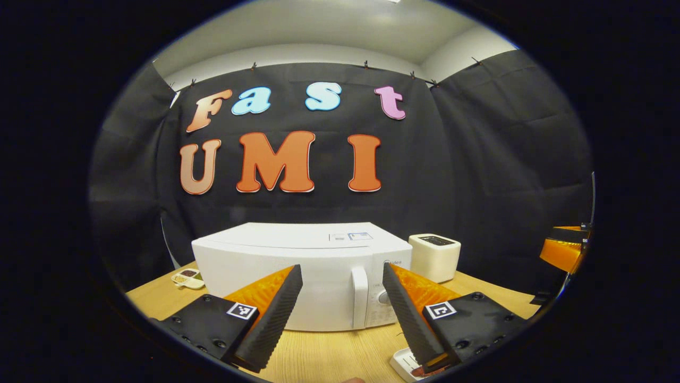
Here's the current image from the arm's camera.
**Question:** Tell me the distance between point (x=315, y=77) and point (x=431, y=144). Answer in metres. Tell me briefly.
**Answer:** Taking depth into account, point (x=315, y=77) and point (x=431, y=144) are 0.794 m apart.

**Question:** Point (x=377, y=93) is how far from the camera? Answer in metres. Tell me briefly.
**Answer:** In this image, the depth of point (x=377, y=93) is roughly 0.806 m.

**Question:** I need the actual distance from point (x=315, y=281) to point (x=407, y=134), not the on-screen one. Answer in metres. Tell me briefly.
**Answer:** In the real scene, point (x=315, y=281) and point (x=407, y=134) are separated by 0.848 m, point to point.

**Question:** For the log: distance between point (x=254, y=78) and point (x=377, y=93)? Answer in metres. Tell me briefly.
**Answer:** In the real scene, point (x=254, y=78) and point (x=377, y=93) are separated by 0.768 m, point to point.

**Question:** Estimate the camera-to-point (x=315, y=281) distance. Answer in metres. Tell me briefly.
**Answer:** From where the picture was taken, point (x=315, y=281) is about 0.237 m away.

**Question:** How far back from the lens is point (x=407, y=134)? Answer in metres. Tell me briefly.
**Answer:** The range from the camera to point (x=407, y=134) is 0.788 m.

